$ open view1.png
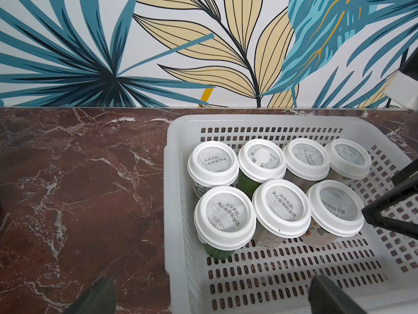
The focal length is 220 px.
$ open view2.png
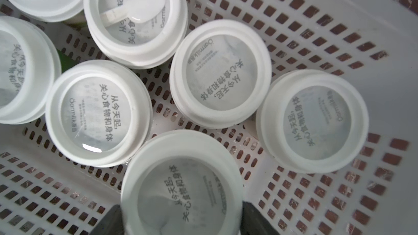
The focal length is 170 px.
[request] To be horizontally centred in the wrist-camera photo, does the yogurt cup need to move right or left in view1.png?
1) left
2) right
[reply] 1
